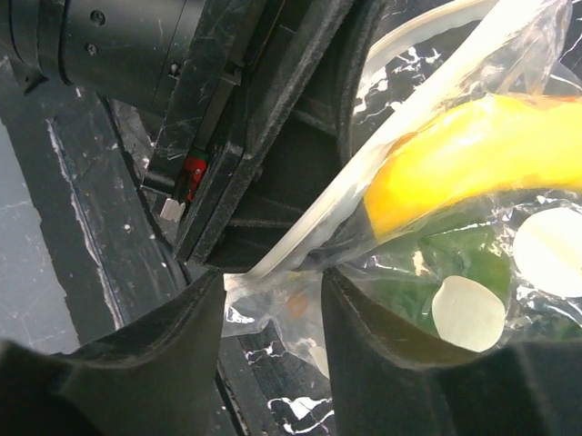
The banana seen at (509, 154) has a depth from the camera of 0.140 m.
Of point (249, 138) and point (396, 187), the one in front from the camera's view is point (249, 138).
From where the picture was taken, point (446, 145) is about 0.143 m away.
